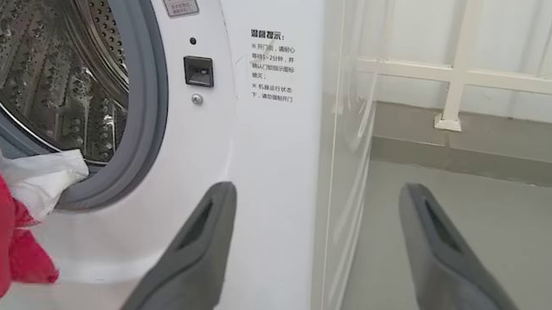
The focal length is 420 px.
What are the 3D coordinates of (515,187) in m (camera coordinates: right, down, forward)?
(0.622, 0.084, 1.036)

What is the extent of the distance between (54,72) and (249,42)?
0.573 meters

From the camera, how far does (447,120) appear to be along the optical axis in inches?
45.75

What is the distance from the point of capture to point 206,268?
0.277ft

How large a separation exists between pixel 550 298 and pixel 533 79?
0.619 metres

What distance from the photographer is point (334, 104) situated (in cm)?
31.1

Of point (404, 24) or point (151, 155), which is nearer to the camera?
point (151, 155)

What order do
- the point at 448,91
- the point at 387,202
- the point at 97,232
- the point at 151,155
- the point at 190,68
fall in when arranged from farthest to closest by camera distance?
1. the point at 448,91
2. the point at 387,202
3. the point at 97,232
4. the point at 151,155
5. the point at 190,68

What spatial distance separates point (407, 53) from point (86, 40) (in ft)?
2.775

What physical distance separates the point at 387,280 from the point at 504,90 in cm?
79.3

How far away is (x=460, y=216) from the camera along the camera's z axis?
92.8 centimetres

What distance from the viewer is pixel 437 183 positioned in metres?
1.048

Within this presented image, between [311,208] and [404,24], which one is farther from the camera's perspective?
[404,24]

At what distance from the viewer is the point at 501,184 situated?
1.045 metres

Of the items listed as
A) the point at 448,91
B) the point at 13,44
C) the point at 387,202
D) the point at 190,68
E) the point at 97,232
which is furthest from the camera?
the point at 448,91

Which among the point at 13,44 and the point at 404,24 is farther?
the point at 404,24

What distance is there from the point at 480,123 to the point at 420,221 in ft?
4.148

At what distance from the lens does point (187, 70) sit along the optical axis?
319mm

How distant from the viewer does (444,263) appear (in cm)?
7.9

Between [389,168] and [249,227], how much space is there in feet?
2.715

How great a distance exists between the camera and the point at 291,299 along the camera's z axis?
37.2cm

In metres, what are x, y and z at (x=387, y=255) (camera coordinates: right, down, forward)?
(0.221, 0.202, 0.814)

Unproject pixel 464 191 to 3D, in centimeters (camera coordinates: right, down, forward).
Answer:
(47.6, 9.3, 101.8)
